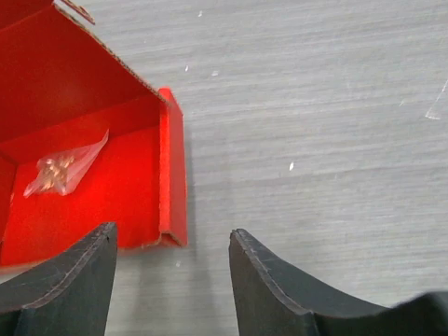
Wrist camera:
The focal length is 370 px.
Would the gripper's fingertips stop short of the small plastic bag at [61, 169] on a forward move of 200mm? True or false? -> False.
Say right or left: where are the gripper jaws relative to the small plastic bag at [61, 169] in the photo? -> right
